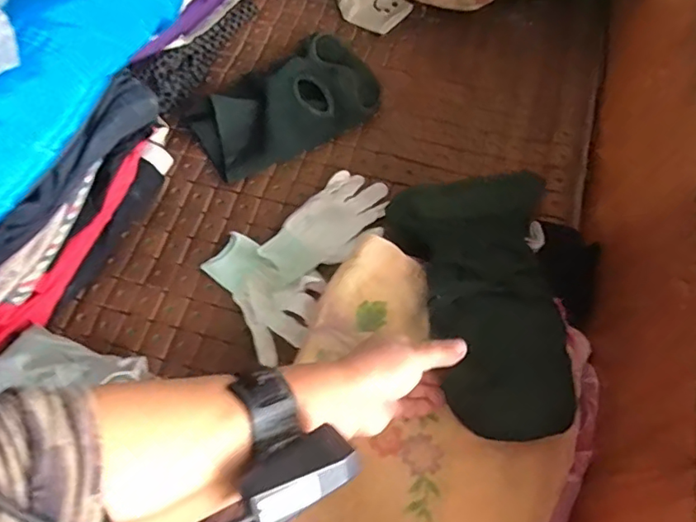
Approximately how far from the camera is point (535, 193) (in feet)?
1.89

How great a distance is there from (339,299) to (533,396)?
0.20 meters

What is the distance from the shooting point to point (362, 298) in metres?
0.56

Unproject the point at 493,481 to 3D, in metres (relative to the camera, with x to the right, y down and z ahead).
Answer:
(0.126, 0.191, 0.480)

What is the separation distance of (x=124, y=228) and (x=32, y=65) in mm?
244

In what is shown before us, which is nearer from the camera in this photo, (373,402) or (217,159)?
(373,402)

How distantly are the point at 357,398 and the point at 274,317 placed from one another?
0.23 meters

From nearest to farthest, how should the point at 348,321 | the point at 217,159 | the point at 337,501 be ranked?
1. the point at 337,501
2. the point at 348,321
3. the point at 217,159

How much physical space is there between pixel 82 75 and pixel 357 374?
1.150ft

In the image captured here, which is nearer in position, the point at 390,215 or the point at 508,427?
the point at 508,427

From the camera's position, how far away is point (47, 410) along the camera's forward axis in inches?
10.41

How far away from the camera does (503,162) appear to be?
723 millimetres

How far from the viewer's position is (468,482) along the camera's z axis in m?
0.48

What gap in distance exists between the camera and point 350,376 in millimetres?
390

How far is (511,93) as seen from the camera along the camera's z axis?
76.5cm

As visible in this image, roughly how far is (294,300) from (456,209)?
207 mm

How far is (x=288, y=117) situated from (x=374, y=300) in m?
0.29

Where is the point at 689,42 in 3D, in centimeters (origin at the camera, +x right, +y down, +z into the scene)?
(34.7, -22.2, 54.4)

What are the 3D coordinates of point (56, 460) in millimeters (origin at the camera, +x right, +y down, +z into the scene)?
(-135, 92, 255)

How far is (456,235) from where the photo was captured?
590 millimetres

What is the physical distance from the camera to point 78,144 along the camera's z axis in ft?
1.78

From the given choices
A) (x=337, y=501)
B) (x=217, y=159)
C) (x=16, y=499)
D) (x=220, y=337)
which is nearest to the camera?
(x=16, y=499)
